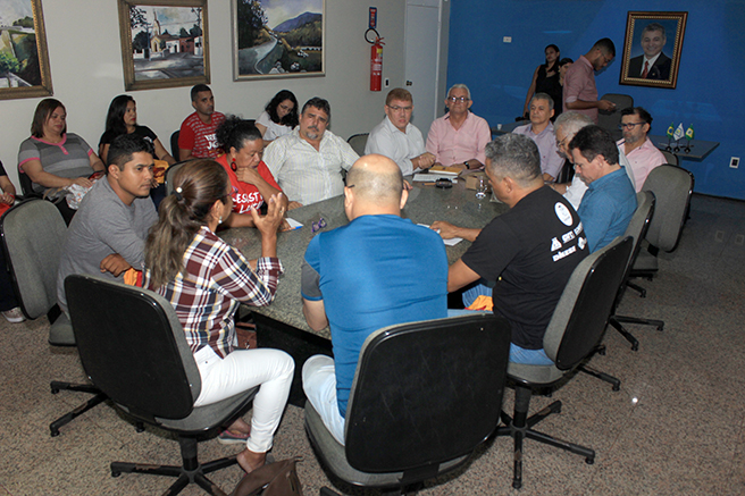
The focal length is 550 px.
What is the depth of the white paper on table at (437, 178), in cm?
388.9
